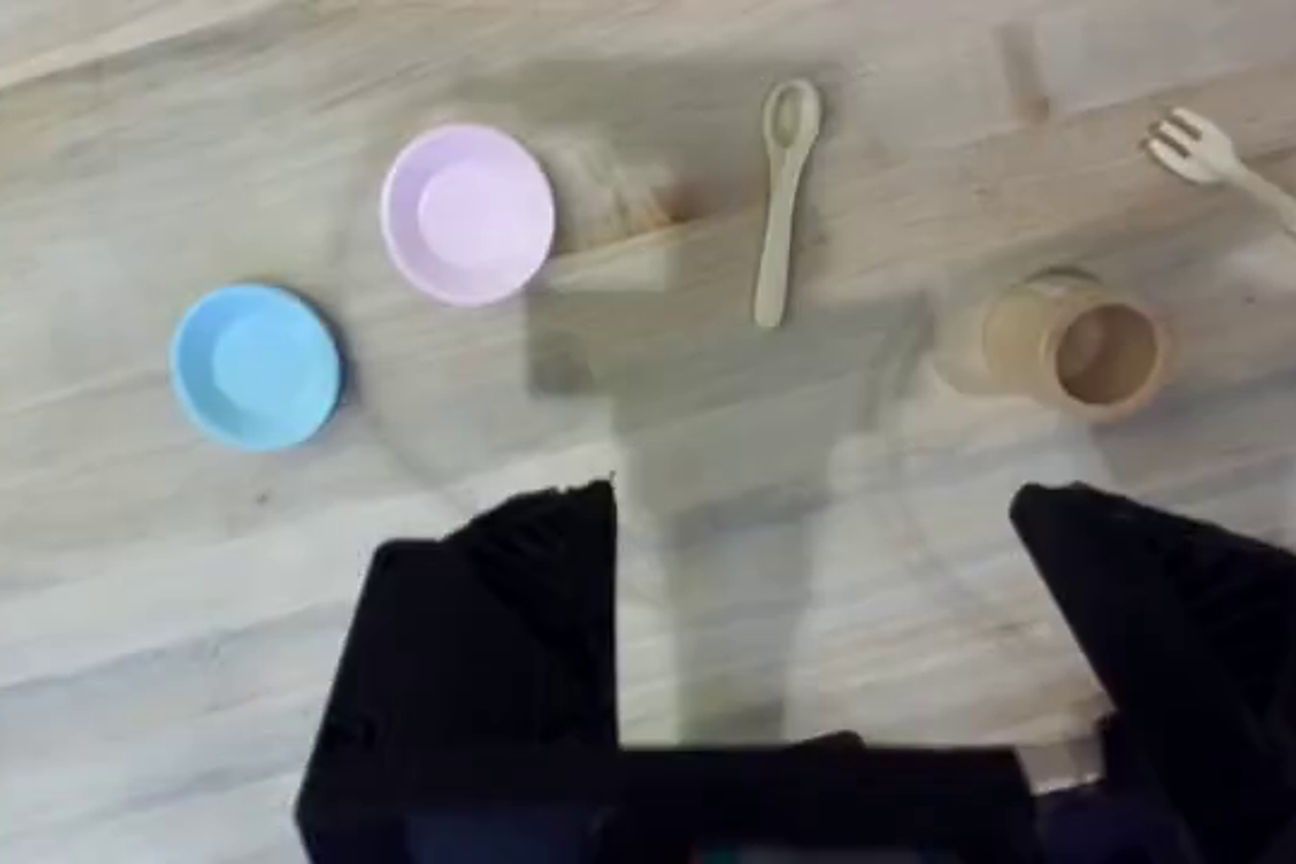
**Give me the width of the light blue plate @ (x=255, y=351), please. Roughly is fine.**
The estimated width of the light blue plate @ (x=255, y=351) is 3 inches.

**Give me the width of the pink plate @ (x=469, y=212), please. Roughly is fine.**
The pink plate @ (x=469, y=212) is roughly 3 inches across.

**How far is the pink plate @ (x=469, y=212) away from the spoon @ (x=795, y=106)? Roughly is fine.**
The segment joining the pink plate @ (x=469, y=212) and the spoon @ (x=795, y=106) has a length of 6 inches.

